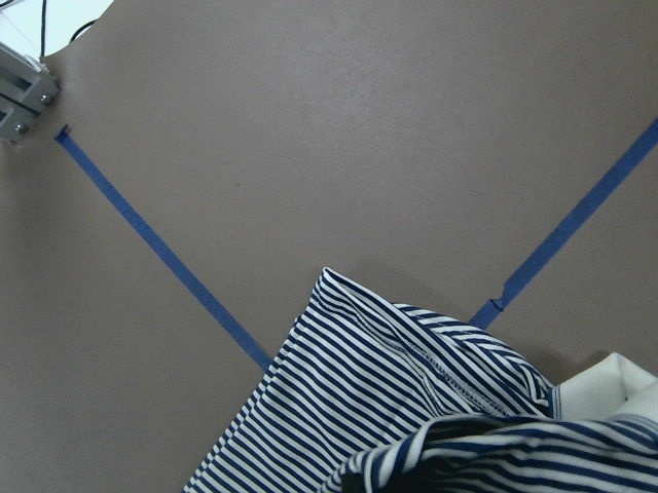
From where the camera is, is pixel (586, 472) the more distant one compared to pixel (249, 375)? Nope.
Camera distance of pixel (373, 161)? Its depth is about 0.322 meters.
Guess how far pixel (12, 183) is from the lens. It's roughly 0.405 meters from the lens.
